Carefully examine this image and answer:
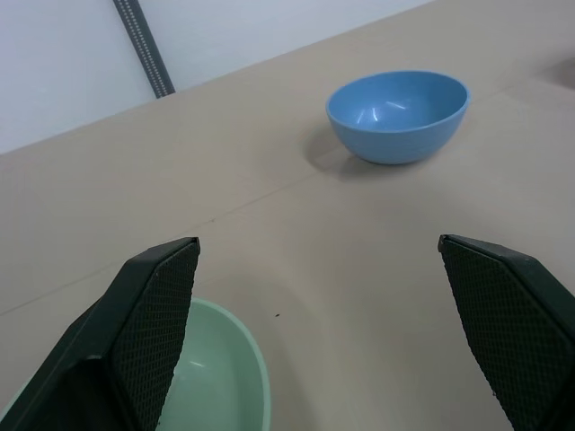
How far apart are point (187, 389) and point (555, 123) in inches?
16.05

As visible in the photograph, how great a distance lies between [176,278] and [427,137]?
11.38 inches

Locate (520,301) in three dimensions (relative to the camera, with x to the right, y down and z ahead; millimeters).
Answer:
(45, 16, 68)

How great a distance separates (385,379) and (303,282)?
9.2 cm

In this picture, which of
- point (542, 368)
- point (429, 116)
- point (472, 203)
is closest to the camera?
point (542, 368)

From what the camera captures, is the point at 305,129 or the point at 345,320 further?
the point at 305,129

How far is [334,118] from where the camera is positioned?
0.339m

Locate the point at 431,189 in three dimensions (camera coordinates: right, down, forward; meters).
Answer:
(0.127, -0.024, 0.313)

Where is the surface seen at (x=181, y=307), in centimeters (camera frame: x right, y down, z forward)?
(-2.5, 2.2, 8.4)

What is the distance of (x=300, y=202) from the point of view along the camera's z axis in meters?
0.342

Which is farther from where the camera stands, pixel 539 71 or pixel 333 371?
pixel 539 71

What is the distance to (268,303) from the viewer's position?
0.261m

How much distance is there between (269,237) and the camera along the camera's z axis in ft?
1.034

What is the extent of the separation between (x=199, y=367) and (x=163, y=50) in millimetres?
659

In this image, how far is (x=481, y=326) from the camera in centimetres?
8.2

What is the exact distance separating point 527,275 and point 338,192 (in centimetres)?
27.2

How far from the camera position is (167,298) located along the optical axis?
0.076 m

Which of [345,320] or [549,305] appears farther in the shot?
[345,320]

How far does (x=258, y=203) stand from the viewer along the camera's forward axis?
1.170 ft

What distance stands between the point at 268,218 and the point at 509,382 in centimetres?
27.3

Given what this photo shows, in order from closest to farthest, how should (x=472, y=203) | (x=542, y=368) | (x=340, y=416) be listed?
(x=542, y=368), (x=340, y=416), (x=472, y=203)

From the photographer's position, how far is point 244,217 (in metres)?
0.344

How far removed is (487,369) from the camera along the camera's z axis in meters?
0.079
